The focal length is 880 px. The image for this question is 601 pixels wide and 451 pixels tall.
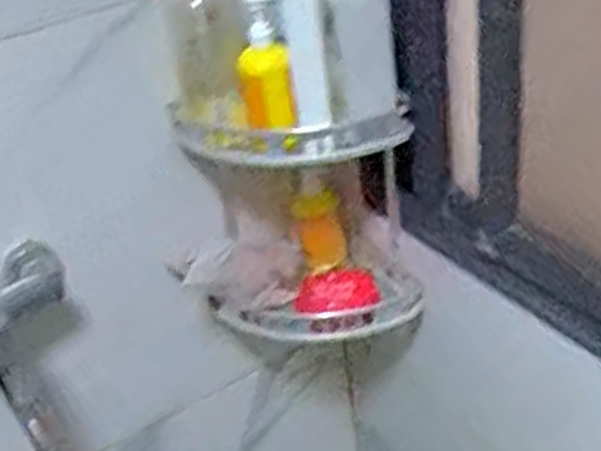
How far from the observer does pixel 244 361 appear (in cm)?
136.6

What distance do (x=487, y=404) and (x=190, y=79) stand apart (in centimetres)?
88.6

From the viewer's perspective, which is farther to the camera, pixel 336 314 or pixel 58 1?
pixel 336 314

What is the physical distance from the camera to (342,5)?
93.6 centimetres

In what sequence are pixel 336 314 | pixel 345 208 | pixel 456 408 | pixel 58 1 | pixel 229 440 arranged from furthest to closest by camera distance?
pixel 456 408 → pixel 229 440 → pixel 345 208 → pixel 336 314 → pixel 58 1

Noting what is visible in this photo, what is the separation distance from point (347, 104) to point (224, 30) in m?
0.163

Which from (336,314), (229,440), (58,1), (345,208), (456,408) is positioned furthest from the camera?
(456,408)

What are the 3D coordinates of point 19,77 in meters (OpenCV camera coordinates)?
(-0.324, -0.171, 1.005)

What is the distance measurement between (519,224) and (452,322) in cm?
65.3

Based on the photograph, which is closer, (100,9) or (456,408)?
(100,9)

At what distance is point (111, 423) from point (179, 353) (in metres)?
0.135

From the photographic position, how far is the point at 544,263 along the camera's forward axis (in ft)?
3.106

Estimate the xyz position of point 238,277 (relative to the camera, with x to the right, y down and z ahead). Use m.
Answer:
(-0.086, 0.073, 1.218)

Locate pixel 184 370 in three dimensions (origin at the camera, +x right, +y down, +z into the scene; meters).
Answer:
(-0.171, 0.213, 1.293)

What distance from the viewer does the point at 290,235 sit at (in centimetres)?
125.0

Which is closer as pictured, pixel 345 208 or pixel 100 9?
pixel 100 9

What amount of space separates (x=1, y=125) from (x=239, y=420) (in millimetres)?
640

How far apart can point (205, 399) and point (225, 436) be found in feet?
0.379

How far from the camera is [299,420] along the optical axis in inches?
60.27

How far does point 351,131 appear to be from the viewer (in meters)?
0.993

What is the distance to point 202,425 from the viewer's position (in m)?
1.389

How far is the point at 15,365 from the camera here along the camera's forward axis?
1.032 meters

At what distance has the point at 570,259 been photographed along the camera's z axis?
3.052ft
